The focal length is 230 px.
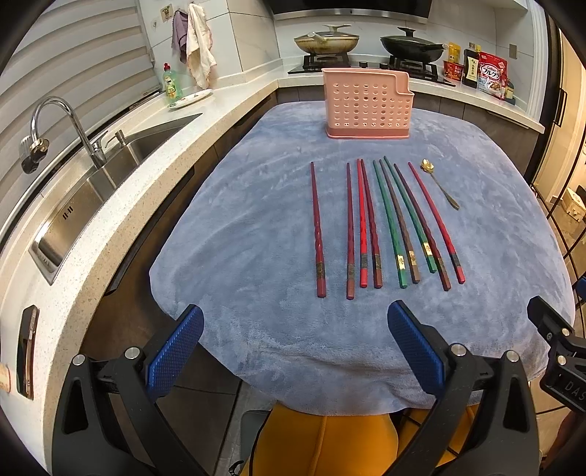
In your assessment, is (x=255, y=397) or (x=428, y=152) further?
(x=255, y=397)

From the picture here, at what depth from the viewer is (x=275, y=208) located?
1.023ft

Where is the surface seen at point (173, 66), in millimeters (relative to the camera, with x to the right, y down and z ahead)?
(-566, -807, 716)

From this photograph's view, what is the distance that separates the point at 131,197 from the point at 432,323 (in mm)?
443

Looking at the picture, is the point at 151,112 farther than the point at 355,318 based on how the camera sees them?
Yes

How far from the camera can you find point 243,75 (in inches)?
29.60

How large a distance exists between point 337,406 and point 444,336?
0.458 ft

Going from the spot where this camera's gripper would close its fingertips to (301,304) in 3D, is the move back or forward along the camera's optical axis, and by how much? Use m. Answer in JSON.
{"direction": "forward", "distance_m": 0.089}

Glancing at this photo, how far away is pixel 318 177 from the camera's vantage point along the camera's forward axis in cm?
34.8

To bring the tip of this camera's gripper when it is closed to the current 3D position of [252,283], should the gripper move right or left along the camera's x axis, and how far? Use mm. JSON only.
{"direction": "left", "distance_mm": 45}

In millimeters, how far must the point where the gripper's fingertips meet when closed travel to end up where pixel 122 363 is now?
99

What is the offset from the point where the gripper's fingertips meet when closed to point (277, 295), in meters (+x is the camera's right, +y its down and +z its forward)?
(-0.017, 0.026, 0.099)

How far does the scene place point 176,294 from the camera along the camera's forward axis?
0.243m

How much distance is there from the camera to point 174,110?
713 millimetres

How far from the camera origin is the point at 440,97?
629 millimetres

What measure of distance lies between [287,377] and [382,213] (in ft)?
0.769

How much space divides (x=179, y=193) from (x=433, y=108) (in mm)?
952

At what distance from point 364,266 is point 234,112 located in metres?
0.516

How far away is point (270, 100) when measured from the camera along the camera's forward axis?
0.734 m

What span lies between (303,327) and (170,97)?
1138mm

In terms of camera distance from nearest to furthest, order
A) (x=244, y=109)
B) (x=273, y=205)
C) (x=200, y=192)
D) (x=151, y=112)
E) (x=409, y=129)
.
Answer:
1. (x=273, y=205)
2. (x=200, y=192)
3. (x=409, y=129)
4. (x=244, y=109)
5. (x=151, y=112)

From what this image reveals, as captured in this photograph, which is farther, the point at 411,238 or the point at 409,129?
the point at 409,129

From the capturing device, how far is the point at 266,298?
22.8 cm

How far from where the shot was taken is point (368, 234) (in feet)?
0.874

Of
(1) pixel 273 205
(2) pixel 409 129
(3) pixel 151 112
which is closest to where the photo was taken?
(1) pixel 273 205

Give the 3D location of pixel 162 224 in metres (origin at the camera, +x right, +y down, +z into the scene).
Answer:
(-0.230, -0.023, 0.347)

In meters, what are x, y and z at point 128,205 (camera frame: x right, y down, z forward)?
(-0.259, -0.051, 0.281)
